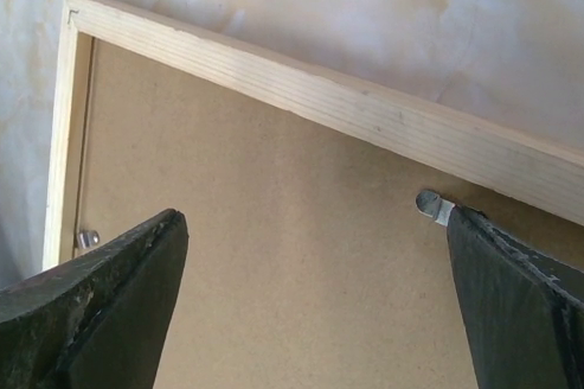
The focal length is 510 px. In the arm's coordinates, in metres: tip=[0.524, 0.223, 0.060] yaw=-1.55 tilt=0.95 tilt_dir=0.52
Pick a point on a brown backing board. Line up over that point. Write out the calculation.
Brown backing board: pixel (318, 343)
Spot straight below the gripper: (365, 204)
Error right in the image ≈ -0.022 m
Error up in the image ≈ -0.056 m
Image right, in the arm's axes = (cos(yaw), sin(yaw)) = (cos(-1.55), sin(-1.55)) = (0.021, -1.000)
Image up, in the arm's axes = (-sin(yaw), cos(yaw)) = (1.000, 0.021)
Move = error right · image right + error up · image up = -0.022 · (0.021, -1.000) + (-0.056) · (1.000, 0.021) = (-0.056, 0.021) m
Goal = tip + move = (0.524, 0.223) + (-0.056, 0.021) = (0.468, 0.244) m
Length of the move = √((-0.056)² + 0.021²) = 0.060 m
Lined up already (within 0.02 m)? 0.060 ≥ 0.02, so no
